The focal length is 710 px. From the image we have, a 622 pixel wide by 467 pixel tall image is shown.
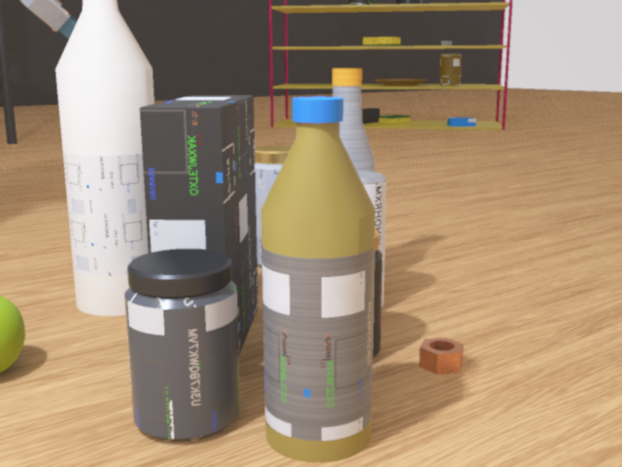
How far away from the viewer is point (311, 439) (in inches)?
16.98

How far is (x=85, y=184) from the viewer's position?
2.155 ft

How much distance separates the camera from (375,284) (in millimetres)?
559

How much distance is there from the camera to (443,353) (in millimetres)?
553

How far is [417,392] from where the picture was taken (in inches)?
20.70

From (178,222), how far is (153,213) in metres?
0.020

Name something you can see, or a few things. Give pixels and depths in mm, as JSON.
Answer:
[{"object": "jar", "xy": [183, 343], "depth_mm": 437}, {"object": "bottle", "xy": [318, 294], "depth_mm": 409}, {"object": "nut", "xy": [441, 355], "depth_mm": 552}]

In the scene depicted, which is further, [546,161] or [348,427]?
[546,161]

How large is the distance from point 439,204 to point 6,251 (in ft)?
2.226

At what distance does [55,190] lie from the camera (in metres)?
1.346

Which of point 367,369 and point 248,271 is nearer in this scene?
point 367,369

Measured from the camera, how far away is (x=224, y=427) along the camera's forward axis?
1.526ft

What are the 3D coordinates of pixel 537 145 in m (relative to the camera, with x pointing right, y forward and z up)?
(0.643, 2.005, 0.249)

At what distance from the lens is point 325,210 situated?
1.313 ft

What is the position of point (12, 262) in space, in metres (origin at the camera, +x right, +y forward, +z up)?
(-0.367, 0.869, -0.035)

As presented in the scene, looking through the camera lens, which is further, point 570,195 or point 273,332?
point 570,195

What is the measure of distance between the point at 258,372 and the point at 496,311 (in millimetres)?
261

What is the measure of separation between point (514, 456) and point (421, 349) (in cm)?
13.8
